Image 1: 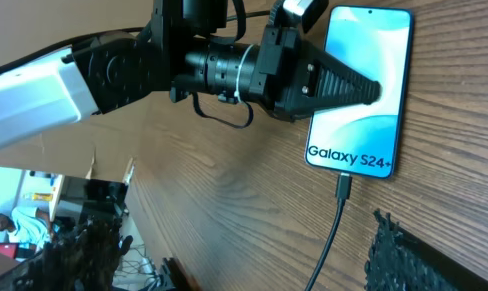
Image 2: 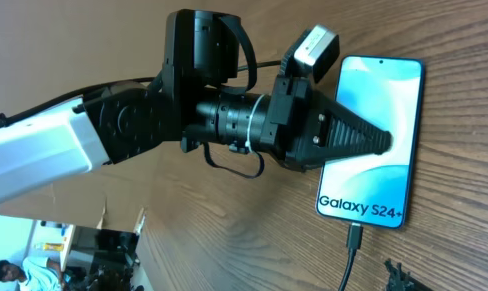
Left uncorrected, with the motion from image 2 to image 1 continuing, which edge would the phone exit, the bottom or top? top
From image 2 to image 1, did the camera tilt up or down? down
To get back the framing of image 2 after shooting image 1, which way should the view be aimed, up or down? up
